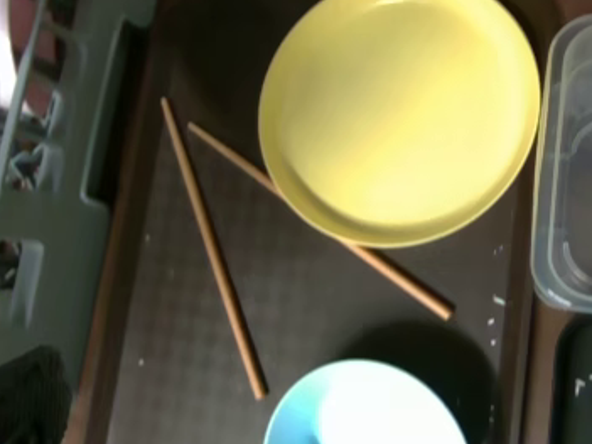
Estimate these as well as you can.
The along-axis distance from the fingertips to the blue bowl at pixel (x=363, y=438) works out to 0.175 m.
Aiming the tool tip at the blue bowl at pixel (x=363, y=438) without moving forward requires 0.019 m to the right and 0.206 m down.
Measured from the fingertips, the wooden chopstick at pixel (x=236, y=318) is 0.300 m away.
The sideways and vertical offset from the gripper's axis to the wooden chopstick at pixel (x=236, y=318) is 0.067 m to the left and 0.165 m down.
